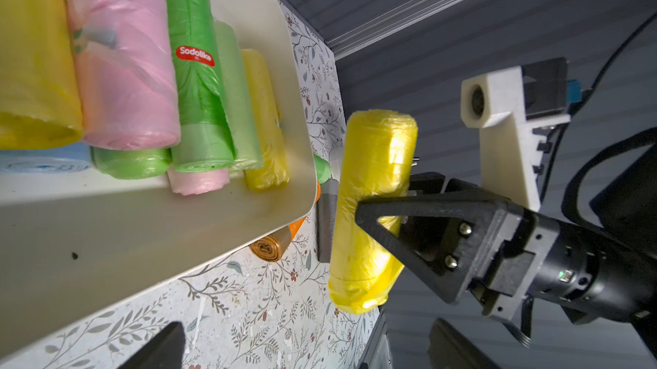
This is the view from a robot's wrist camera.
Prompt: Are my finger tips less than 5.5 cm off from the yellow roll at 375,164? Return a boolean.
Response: false

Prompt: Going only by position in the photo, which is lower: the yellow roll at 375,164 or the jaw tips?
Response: the jaw tips

